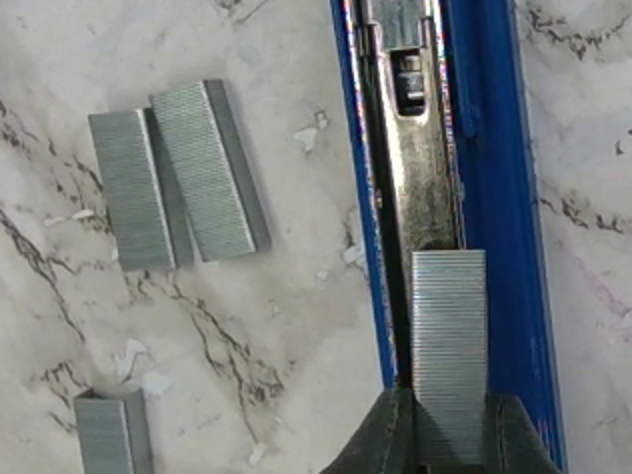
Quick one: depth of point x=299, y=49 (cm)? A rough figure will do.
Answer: 18 centimeters from the camera.
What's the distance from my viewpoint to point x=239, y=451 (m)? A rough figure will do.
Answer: Close to 0.20 meters.
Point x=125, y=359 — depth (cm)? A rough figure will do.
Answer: That's 21 centimeters.
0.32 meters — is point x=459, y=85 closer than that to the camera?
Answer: yes
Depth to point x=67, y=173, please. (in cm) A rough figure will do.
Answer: About 20 centimeters.
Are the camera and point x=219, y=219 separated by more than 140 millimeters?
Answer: yes
